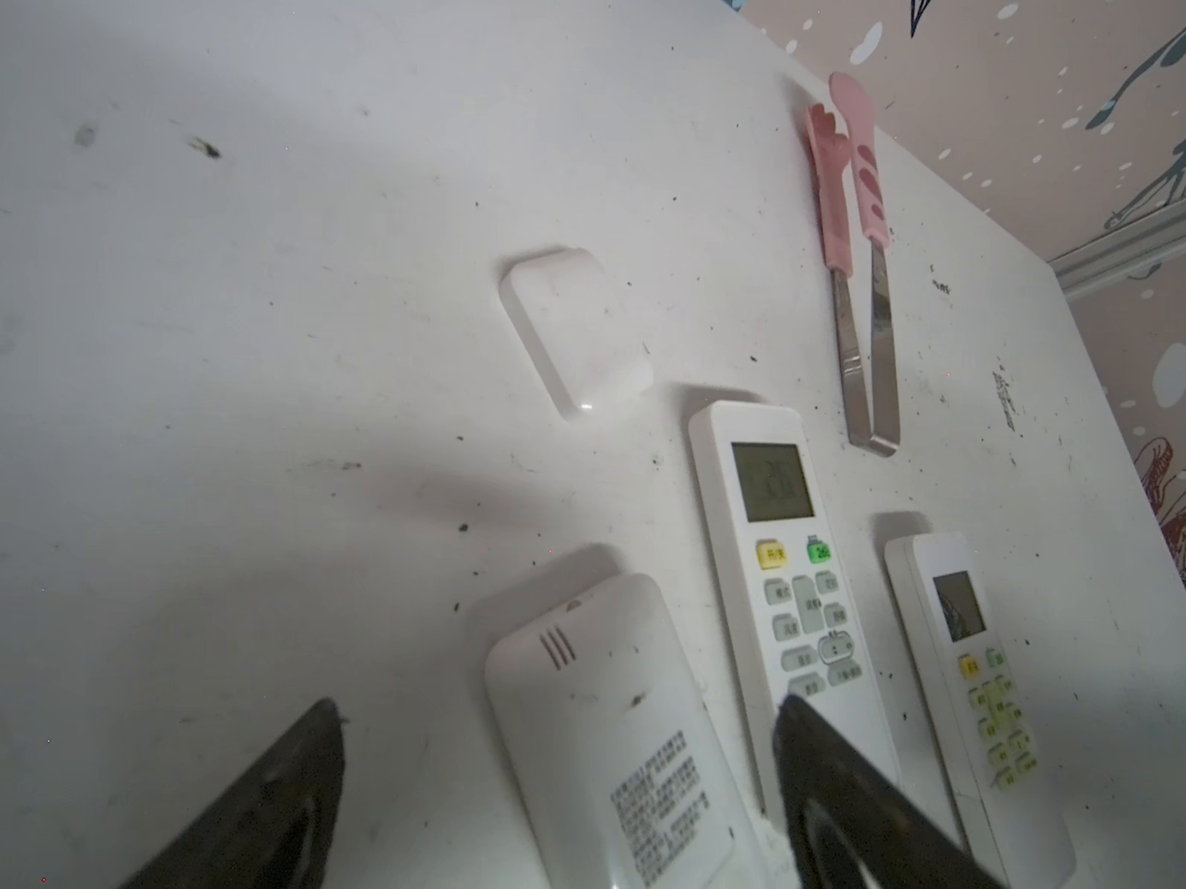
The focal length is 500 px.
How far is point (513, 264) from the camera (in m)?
0.172
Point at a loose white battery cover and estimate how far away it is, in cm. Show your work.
Location: (575, 331)
Opposite edges: (540, 254), (617, 403)
Span in the image = √((617 - 540)² + (403 - 254)²) = 168 px
Physical span ≈ 5.2 cm
Depth = focal length · physical span / span in the image = 500 · 5.2 / 168 = 15.5 cm
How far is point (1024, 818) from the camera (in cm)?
19.4
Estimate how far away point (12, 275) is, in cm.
10.3
